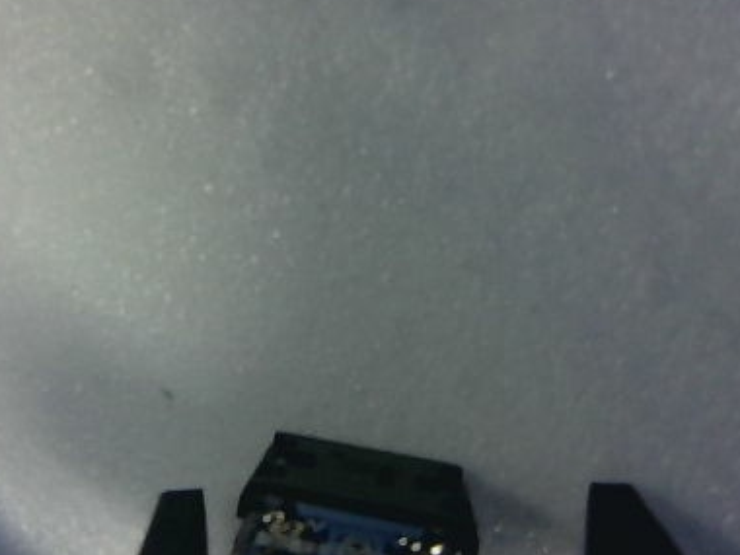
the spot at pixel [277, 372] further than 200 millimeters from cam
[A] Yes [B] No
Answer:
[B]
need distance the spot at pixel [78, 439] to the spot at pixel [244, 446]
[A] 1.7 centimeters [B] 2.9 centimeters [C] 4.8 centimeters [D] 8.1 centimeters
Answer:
[B]
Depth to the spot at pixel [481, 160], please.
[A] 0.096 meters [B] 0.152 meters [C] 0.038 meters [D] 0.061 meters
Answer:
[B]
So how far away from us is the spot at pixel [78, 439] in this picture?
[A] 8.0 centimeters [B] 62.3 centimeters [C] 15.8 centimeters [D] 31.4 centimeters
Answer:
[C]
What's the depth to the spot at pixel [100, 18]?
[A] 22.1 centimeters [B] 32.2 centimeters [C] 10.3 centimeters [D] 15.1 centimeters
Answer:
[D]
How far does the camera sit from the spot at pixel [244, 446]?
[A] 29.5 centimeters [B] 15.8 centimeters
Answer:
[B]
